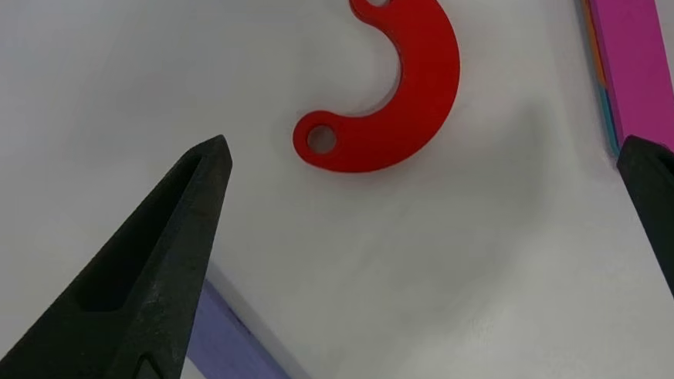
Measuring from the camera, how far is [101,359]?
7.1 cm

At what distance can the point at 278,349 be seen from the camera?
17.1 cm

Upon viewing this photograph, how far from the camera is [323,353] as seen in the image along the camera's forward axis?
170mm

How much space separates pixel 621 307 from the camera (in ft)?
0.536

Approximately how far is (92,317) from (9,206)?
0.124 metres

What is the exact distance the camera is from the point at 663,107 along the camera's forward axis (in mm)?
153

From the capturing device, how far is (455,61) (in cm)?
16.1

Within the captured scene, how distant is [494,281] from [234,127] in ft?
0.335

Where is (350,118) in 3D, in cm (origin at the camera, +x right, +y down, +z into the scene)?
(0.5, -2.3, 16.3)

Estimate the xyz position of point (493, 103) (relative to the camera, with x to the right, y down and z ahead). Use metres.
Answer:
(0.054, -0.029, 0.164)

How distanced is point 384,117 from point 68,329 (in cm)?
11.1

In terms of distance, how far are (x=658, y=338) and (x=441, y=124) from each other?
0.107m

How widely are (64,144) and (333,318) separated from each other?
107 millimetres

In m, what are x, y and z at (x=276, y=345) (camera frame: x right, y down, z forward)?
(-0.020, 0.052, 0.171)

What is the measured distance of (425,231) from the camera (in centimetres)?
16.7

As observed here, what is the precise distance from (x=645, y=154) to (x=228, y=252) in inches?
5.03

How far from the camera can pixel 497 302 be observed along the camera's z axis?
0.545 feet

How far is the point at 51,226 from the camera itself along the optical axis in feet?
0.577
